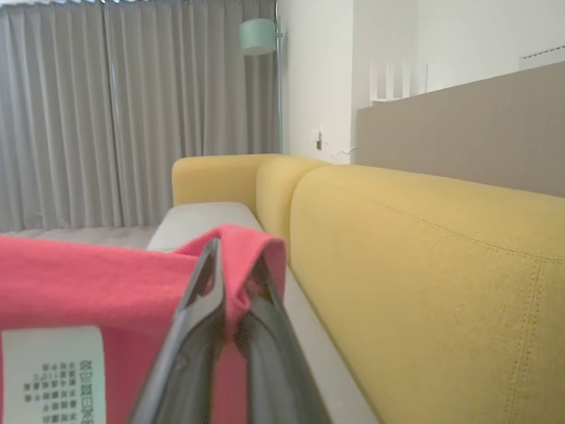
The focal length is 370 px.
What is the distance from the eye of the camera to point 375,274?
68.5 cm

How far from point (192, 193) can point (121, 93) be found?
1.412 metres

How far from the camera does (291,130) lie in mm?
3012

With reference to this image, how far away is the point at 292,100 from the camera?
2908mm

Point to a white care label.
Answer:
(52,394)

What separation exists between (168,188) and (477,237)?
3290mm

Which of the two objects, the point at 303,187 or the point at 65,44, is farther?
the point at 65,44

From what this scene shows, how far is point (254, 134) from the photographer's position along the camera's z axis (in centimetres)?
355.3

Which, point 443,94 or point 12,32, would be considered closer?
point 443,94

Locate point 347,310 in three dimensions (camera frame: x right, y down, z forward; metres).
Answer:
(0.136, 0.212, 0.824)

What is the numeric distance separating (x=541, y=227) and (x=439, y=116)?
66.8cm

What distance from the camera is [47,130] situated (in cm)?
320.4

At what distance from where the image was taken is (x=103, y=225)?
134.84 inches

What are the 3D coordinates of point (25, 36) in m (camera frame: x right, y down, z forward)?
(-2.306, -1.593, 3.043)

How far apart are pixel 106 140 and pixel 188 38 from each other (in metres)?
1.203

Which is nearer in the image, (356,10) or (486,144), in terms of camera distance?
(486,144)

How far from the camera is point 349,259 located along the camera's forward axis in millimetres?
813

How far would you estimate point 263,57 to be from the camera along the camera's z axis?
3462 mm
